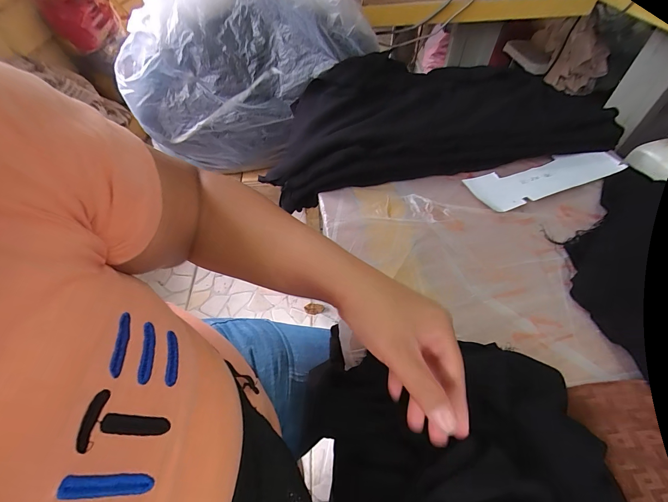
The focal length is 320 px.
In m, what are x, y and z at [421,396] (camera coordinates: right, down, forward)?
(0.056, 0.093, 0.203)

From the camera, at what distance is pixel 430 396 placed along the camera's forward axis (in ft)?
0.658

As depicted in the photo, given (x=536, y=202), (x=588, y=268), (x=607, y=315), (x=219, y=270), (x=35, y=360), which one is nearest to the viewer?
(x=35, y=360)

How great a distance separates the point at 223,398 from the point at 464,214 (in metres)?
0.381

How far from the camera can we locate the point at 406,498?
23.2cm

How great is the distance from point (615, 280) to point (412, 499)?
0.335 m

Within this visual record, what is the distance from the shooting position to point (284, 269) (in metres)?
0.255

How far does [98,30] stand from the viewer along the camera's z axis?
129.2cm

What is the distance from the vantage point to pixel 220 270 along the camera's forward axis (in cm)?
31.4

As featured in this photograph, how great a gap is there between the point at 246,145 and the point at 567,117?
61.4cm

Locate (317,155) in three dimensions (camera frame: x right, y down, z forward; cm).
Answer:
(-2.5, -14.6, 48.4)

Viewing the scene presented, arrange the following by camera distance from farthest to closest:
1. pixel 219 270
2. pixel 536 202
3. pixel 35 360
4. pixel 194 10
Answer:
pixel 194 10 → pixel 536 202 → pixel 219 270 → pixel 35 360

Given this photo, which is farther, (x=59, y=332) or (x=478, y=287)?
(x=478, y=287)

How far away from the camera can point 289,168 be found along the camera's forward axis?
0.489 meters

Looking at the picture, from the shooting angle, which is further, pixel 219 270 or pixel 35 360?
pixel 219 270

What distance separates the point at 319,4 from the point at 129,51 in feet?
1.289

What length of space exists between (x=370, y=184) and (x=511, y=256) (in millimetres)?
220

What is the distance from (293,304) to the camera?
42.51 inches

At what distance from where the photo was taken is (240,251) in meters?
0.281

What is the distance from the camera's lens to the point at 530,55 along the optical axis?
112.4 centimetres

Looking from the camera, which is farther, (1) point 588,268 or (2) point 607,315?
(1) point 588,268

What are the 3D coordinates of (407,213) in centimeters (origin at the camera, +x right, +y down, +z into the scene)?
(10.2, -5.2, 44.2)

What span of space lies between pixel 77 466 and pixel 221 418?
0.359 ft
